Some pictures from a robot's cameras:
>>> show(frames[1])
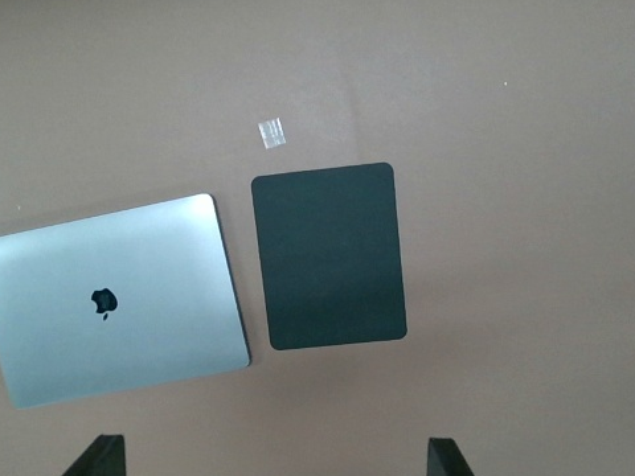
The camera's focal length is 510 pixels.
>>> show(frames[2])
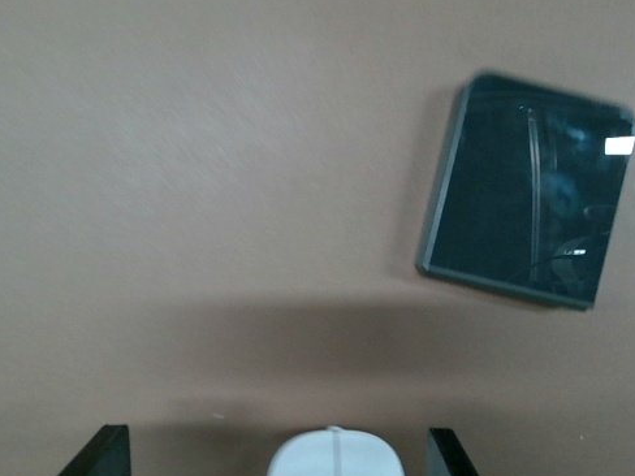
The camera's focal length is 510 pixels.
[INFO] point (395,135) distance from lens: 21.7 centimetres
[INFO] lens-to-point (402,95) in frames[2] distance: 21.7 centimetres
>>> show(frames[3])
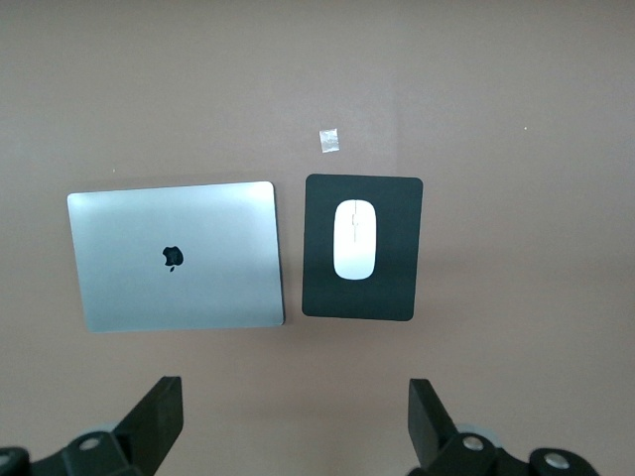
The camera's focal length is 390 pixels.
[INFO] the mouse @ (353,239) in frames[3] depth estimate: 55.1 centimetres
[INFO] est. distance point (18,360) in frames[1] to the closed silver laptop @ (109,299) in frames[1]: 14.4 centimetres
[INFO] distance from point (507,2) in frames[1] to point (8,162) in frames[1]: 59.7 centimetres
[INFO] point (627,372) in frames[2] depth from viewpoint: 22.6 centimetres
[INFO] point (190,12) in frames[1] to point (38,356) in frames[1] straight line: 44.8 centimetres
